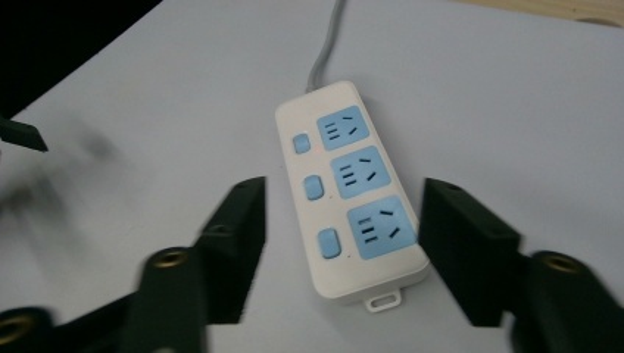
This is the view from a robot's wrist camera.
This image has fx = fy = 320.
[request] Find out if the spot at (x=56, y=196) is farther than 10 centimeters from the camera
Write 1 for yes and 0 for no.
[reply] 1
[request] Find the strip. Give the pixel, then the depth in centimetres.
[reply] (x=346, y=191), 21.1 centimeters
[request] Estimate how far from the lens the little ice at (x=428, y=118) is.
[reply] Not visible.
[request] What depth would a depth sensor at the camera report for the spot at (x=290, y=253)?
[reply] 23.1 centimeters.
